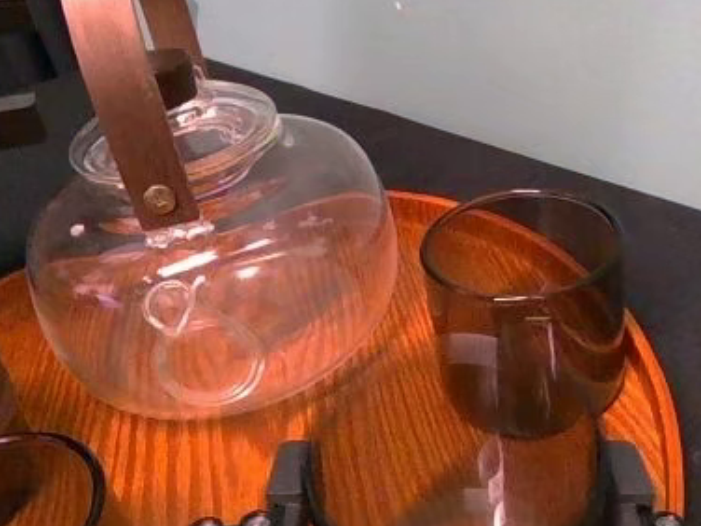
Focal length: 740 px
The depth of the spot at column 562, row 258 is 25.2cm.
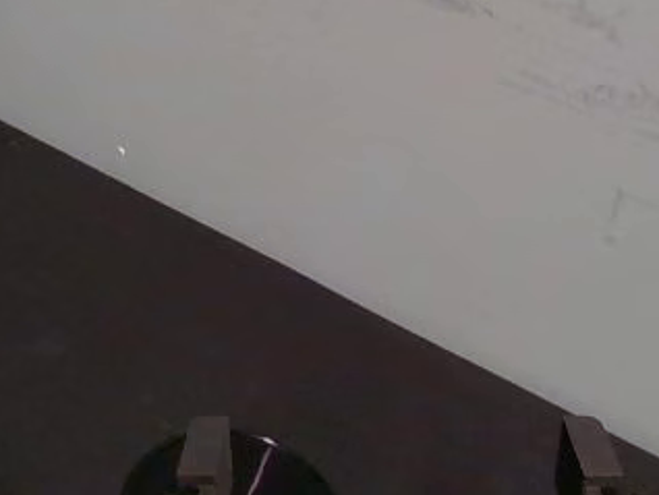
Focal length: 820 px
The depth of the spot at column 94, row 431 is 31.4cm.
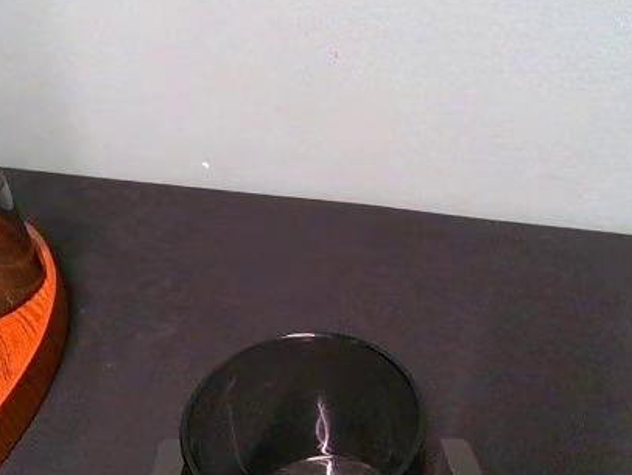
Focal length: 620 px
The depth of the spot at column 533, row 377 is 24.0cm.
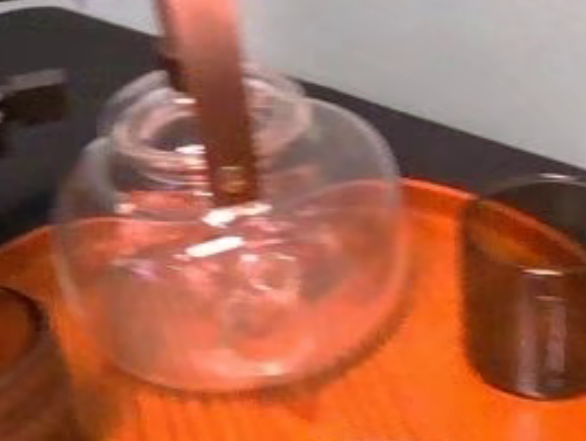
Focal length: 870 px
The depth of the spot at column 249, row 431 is 31.6cm.
